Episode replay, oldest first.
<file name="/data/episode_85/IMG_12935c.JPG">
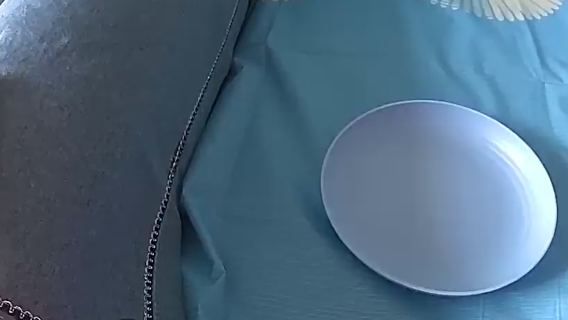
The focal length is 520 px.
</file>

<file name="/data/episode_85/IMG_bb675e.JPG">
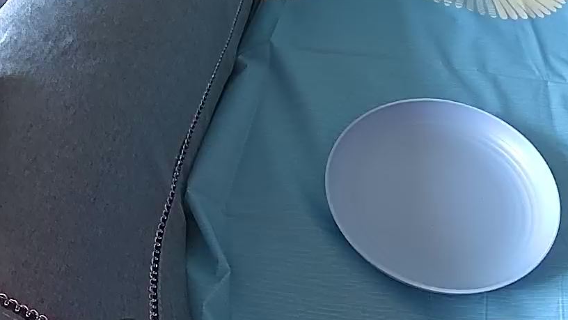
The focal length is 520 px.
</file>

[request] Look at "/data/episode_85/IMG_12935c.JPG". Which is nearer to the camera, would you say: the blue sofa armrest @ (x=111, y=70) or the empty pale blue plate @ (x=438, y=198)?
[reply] blue sofa armrest
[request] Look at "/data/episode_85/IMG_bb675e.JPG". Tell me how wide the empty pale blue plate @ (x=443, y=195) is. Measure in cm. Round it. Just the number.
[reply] 20
